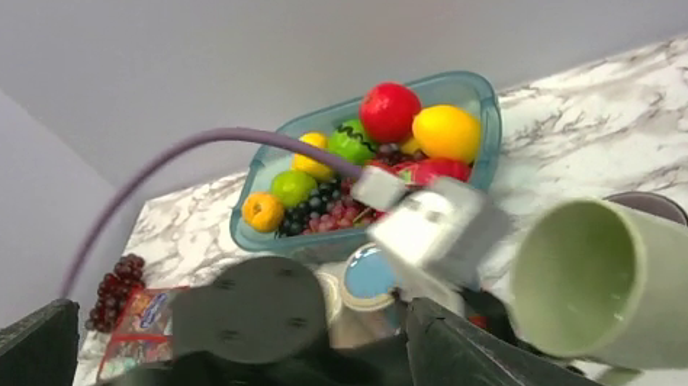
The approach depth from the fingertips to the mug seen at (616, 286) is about 11.7 centimeters.
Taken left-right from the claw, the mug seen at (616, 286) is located 22.2 centimeters right.
